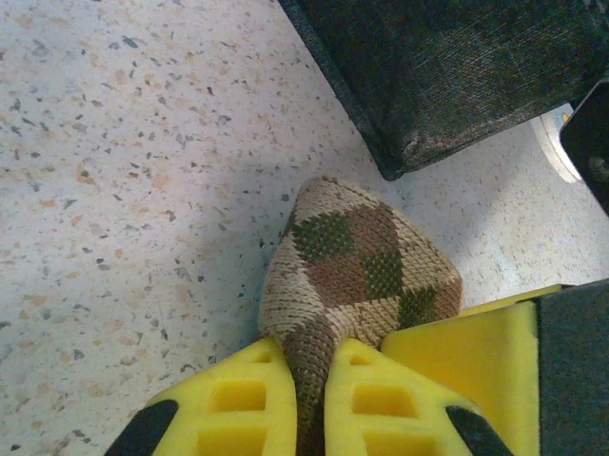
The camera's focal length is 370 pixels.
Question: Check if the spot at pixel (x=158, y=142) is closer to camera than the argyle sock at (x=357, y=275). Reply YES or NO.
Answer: NO

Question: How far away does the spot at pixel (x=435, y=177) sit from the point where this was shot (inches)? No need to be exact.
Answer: about 9 in

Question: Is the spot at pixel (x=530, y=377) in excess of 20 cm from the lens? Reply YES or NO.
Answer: NO

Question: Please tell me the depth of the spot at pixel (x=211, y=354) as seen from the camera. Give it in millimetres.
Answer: about 109 mm

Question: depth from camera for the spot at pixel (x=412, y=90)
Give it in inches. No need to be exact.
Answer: about 6 in

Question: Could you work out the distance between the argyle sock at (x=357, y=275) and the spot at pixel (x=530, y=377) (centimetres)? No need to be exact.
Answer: about 4 cm

